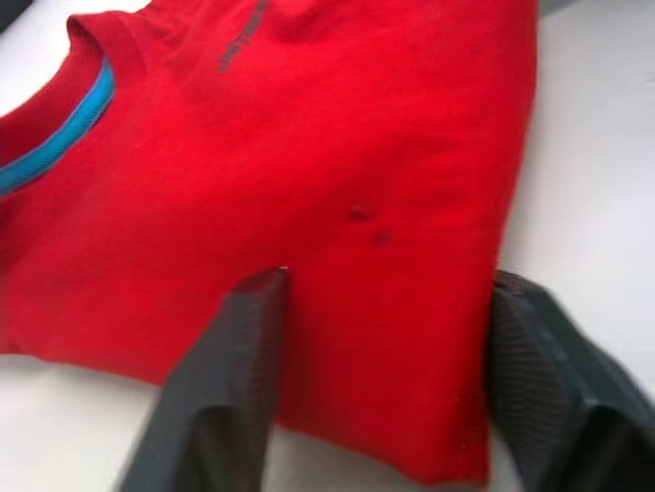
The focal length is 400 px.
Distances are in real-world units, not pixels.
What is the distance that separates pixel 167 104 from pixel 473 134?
5.11 inches

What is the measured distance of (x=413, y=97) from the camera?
0.099 metres

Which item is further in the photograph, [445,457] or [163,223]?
[163,223]

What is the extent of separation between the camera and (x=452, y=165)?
88mm

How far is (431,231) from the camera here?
8.5 centimetres

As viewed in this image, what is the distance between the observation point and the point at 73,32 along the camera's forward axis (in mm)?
208

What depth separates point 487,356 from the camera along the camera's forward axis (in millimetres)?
75

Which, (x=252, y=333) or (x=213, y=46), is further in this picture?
(x=213, y=46)

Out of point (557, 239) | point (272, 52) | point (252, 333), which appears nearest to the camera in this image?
point (252, 333)

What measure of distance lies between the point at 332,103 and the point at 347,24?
0.037m

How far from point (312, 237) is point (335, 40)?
0.074 metres

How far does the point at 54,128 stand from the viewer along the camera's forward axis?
7.34 inches

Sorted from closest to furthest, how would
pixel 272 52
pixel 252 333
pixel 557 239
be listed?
pixel 252 333 < pixel 557 239 < pixel 272 52

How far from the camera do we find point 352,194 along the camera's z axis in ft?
0.315

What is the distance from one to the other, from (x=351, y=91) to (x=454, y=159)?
0.040 meters

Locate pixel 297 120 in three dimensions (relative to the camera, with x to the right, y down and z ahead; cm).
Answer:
(-0.9, -3.6, 11.7)

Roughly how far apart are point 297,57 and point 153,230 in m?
0.074

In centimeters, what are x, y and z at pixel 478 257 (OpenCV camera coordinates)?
(2.9, 0.3, 7.8)

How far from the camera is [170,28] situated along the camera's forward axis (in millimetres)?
196

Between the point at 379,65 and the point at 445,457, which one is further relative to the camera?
the point at 379,65

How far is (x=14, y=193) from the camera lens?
17.1 centimetres

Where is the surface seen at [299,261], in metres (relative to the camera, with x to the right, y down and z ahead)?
(-0.007, 0.004, 0.095)

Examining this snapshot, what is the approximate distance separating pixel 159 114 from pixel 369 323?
13.2cm
